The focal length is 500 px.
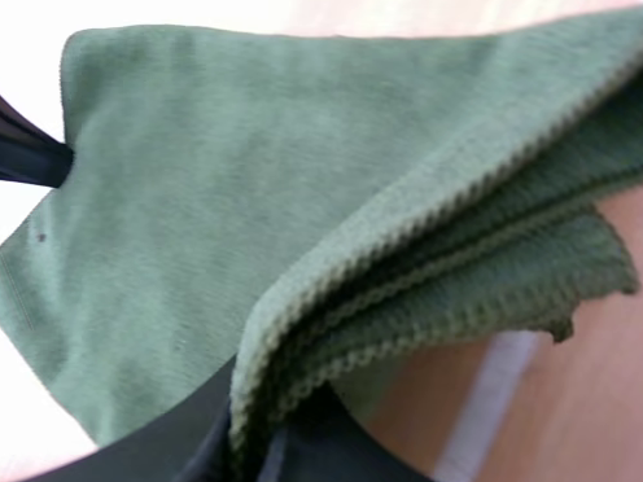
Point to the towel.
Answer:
(436,240)

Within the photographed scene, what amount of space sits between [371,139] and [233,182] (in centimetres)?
7.1

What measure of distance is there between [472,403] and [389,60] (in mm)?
129

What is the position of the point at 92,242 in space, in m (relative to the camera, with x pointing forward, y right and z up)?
(0.272, -0.123, -0.001)

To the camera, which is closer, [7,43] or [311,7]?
[311,7]

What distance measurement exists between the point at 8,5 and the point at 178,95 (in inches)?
12.82

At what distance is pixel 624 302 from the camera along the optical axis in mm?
145

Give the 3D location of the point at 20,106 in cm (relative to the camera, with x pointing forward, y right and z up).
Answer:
(39.7, -23.7, 10.6)

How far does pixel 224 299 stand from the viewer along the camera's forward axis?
0.213 meters

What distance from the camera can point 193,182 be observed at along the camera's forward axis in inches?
9.46

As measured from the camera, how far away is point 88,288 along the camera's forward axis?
0.871 ft

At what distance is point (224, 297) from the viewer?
0.701ft

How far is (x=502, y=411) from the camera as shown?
15.7 centimetres

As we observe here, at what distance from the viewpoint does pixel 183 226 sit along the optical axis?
0.780ft

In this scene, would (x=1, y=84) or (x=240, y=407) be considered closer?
(x=240, y=407)

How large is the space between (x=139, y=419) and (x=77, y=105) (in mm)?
194

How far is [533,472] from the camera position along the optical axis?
14.8cm

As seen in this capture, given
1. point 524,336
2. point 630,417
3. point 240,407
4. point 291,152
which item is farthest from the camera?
point 291,152
